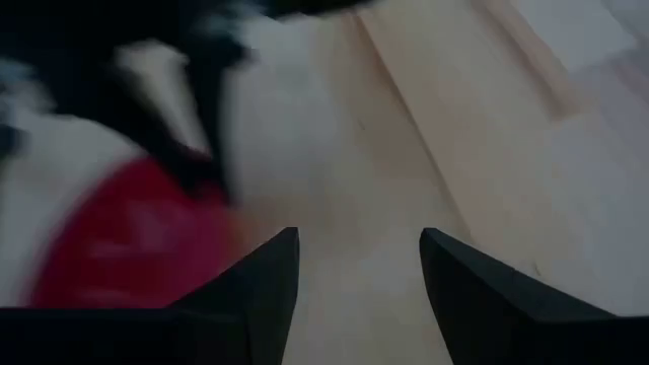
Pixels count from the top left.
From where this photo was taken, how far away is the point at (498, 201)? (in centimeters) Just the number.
17.4
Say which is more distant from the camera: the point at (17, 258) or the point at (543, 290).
point at (17, 258)
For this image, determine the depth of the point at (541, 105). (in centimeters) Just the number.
18.6
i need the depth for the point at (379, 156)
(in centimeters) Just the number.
19.9
